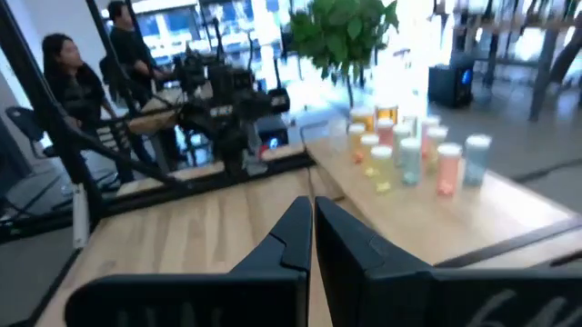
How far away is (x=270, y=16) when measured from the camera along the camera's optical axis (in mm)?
3459

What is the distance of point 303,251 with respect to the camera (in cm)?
6.7

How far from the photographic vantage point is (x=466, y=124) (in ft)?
9.755

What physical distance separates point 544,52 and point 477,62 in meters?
0.623

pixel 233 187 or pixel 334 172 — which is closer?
pixel 334 172

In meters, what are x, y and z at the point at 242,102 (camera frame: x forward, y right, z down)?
(0.585, -0.093, -0.116)

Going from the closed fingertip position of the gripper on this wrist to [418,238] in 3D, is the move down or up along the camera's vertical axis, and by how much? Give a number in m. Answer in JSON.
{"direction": "down", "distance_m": 0.066}

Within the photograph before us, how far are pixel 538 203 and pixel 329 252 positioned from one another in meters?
0.378

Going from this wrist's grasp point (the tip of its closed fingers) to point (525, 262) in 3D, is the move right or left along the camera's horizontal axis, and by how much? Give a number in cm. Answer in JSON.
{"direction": "right", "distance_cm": 20.6}

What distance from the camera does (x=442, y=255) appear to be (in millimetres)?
293

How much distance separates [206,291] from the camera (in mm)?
35

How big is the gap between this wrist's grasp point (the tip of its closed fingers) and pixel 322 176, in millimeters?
678

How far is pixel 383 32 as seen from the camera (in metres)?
0.560

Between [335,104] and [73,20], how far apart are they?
9.918ft

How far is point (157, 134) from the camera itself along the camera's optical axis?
1.714m

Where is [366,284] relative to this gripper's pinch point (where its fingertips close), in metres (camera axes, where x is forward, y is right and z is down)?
(-0.054, 0.004, 0.005)

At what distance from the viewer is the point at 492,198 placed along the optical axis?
35.9 centimetres

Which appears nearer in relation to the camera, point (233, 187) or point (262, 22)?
point (233, 187)

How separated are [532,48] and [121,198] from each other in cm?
381.5

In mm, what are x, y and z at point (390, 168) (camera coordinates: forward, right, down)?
(463, 158, 12)

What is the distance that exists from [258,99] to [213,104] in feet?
0.296

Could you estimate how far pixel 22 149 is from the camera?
325.9 cm

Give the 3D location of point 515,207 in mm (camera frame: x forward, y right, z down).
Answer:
(339, 261, 54)

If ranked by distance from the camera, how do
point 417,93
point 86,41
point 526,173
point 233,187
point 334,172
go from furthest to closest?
point 417,93 > point 86,41 > point 526,173 > point 233,187 > point 334,172

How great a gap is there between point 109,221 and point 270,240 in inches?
32.48

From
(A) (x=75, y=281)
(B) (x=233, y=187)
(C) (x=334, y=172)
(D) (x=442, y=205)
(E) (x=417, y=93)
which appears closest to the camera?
(D) (x=442, y=205)

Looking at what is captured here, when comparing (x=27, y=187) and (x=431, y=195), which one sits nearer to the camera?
(x=431, y=195)
